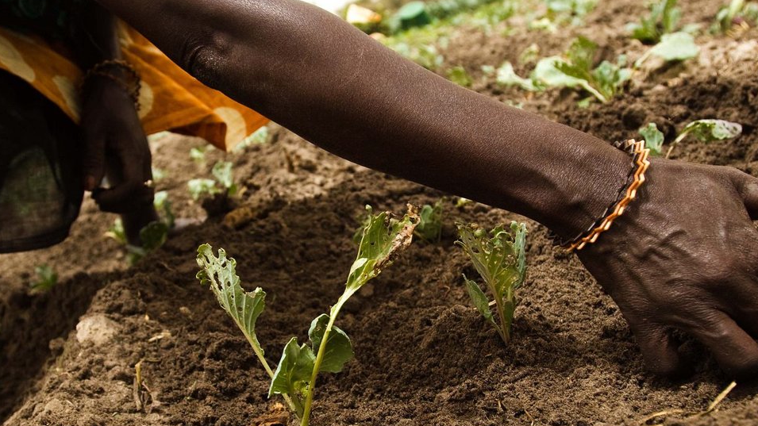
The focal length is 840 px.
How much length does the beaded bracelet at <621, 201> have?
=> approximately 6.5 cm
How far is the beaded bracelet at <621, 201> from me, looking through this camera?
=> approximately 42.3 cm
